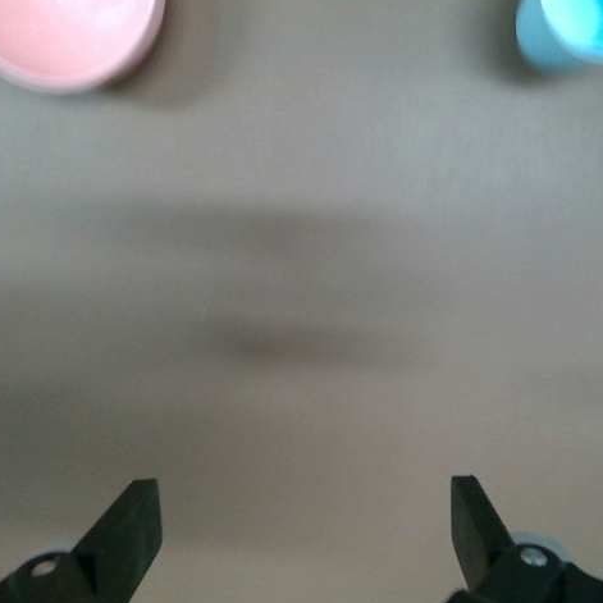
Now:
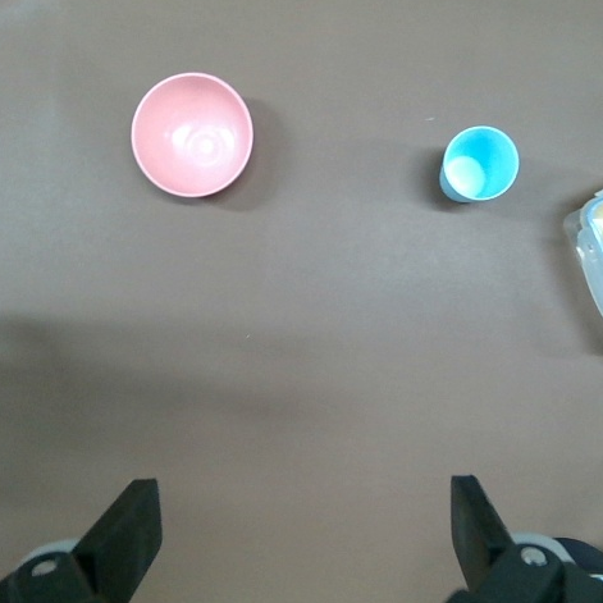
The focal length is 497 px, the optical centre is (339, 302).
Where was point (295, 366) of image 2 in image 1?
[279, 357]
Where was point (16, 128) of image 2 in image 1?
out of view
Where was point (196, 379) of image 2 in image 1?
[133, 378]
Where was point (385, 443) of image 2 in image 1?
[422, 464]
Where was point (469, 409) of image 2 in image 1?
[553, 413]
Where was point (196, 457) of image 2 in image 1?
hidden
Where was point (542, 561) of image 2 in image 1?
on the gripper
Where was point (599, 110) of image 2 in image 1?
out of view
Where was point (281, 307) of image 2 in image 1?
[249, 267]
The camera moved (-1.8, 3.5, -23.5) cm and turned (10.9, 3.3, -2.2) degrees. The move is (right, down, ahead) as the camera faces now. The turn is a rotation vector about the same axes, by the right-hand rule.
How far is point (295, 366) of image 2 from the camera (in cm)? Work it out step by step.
In image 1: (279, 357)
Lens distortion: small
Corrected for the turn = (279, 357) rotated by (-10.9, -3.3, 2.2) degrees = (243, 454)
Parallax in y = 454 - 366 = 88 px
Pixels from centre = 454 - 302 = 152 px
Depth = (focal length · move down - pixels from centre · move ahead) / parallax = (497 · 3.5 - 152 · (-23.5)) / 88 = (1739.5 - (-3572)) / 88 = 5311.5 / 88 = 60.4 cm
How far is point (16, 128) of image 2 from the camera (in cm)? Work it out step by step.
In image 1: out of view, so can't triangulate
Estimated depth ≈ 60.0 cm
